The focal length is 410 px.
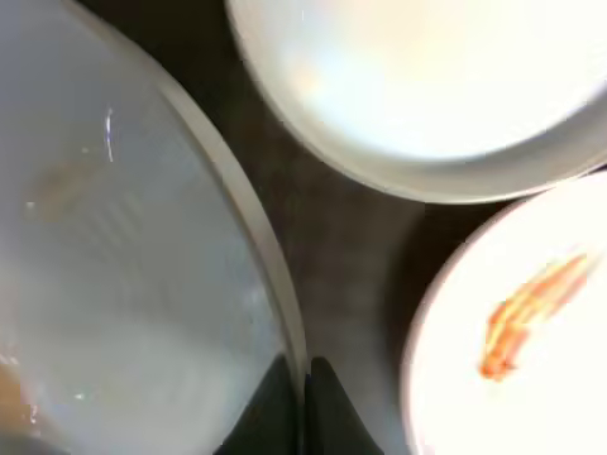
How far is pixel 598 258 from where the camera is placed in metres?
0.166

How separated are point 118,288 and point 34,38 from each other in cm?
6.3

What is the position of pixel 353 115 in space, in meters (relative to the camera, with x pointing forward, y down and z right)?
(0.167, -0.045, 0.020)

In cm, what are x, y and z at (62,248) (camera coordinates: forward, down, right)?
(11.1, 0.6, -6.6)

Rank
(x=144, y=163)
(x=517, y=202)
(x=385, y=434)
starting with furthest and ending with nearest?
1. (x=385, y=434)
2. (x=517, y=202)
3. (x=144, y=163)

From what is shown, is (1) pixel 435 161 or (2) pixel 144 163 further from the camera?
(1) pixel 435 161

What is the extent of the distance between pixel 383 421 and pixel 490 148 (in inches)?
5.00

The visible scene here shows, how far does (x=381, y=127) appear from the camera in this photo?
0.167 meters

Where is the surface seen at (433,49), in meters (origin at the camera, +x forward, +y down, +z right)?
(0.162, -0.070, 0.051)

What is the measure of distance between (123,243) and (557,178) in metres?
0.157

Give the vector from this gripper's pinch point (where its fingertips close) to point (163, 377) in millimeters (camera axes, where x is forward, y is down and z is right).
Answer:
(20, 8, -38)

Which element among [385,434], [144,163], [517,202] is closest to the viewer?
[144,163]

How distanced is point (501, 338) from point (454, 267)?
3.8 centimetres

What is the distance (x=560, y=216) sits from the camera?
0.534ft

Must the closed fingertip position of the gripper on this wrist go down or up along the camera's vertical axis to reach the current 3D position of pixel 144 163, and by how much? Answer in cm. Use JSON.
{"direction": "up", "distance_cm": 4.9}

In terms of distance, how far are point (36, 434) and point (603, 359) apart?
0.218 metres

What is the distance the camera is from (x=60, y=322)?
0.395ft

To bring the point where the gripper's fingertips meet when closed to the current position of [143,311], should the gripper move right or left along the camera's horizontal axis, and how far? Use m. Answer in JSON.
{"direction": "left", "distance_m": 0.042}

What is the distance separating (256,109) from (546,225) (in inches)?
5.03

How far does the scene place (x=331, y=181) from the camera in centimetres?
17.3

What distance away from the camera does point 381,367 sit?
182 millimetres

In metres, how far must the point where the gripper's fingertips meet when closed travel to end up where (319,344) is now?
0.090

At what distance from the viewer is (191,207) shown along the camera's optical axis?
0.096m

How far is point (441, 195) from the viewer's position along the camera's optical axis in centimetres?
16.4

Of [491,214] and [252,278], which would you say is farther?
[491,214]

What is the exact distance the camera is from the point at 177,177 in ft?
0.310
